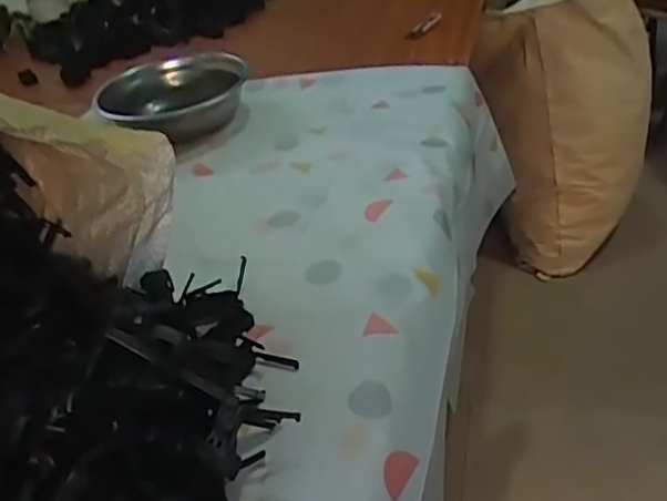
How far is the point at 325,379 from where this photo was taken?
18.39 inches

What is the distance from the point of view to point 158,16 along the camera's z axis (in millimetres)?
1222

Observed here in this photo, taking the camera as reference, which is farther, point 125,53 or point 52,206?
point 125,53

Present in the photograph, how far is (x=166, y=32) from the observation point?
47.18 inches

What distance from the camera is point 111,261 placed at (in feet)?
1.85

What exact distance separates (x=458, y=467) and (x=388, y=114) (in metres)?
0.61

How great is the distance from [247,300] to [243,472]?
0.550 ft

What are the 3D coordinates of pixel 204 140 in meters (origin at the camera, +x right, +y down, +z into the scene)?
(-0.162, -0.138, 0.821)

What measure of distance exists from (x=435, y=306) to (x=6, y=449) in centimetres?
31.8

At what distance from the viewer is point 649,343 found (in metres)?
1.38

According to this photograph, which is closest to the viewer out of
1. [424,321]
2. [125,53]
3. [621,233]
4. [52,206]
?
[424,321]

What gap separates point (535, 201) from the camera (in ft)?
4.32

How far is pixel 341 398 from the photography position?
455mm

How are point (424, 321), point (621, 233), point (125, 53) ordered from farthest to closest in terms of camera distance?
point (621, 233) → point (125, 53) → point (424, 321)

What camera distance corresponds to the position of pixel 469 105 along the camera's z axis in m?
0.81

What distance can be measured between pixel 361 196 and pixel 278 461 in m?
0.31

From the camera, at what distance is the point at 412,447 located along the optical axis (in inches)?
17.06

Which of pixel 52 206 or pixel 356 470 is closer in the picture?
pixel 356 470

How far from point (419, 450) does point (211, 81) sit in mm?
631

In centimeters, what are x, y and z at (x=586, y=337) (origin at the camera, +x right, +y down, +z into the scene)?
(52.5, 18.0, 135.9)

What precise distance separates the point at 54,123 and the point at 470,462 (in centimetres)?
85.0

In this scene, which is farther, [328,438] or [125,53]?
[125,53]

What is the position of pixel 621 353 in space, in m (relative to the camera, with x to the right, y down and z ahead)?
(0.604, 0.215, 1.375)
